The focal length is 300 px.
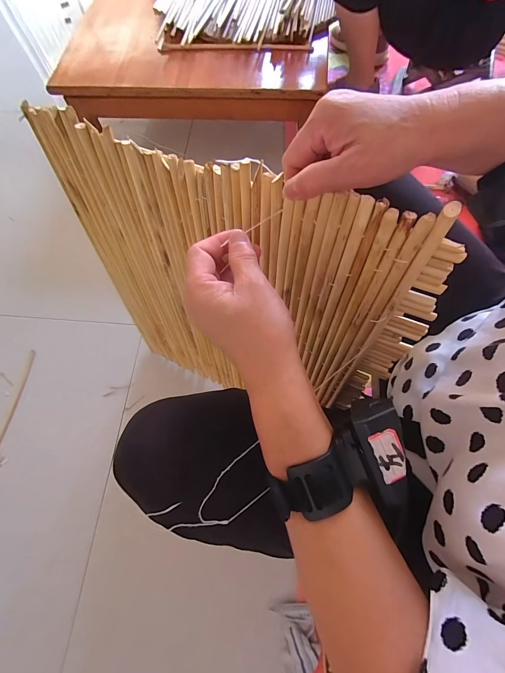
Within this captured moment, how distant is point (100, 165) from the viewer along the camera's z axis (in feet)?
1.074

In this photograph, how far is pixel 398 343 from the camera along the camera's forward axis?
333 millimetres

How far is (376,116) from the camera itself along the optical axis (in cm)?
20.0

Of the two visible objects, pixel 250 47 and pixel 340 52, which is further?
pixel 340 52

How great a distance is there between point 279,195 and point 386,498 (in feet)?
0.802

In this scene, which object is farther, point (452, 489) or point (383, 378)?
point (383, 378)

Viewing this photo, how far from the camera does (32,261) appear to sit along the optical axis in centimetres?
83.1

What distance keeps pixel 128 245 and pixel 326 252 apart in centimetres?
29.4

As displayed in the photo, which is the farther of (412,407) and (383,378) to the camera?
(383,378)

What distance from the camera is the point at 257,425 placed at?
0.208 metres

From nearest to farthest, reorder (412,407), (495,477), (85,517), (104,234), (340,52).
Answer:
(495,477) < (412,407) < (104,234) < (85,517) < (340,52)

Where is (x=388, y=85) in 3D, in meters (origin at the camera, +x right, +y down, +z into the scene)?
(0.474, -0.876, 1.038)

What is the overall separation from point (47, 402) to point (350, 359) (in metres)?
0.746

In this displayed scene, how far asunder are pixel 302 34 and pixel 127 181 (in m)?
0.779

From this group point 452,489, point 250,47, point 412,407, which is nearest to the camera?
point 452,489

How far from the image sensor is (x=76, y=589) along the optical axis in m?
0.587

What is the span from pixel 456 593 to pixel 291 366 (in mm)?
178

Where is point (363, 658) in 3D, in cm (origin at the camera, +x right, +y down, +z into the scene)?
(6.5, 18.9, 17.4)

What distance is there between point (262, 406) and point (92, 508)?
26.30 inches

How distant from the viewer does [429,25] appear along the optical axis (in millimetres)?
769

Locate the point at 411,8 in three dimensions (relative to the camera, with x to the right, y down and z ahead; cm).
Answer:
(39.7, -81.7, 74.0)

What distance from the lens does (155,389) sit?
71.5 cm

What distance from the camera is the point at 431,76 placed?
0.889m
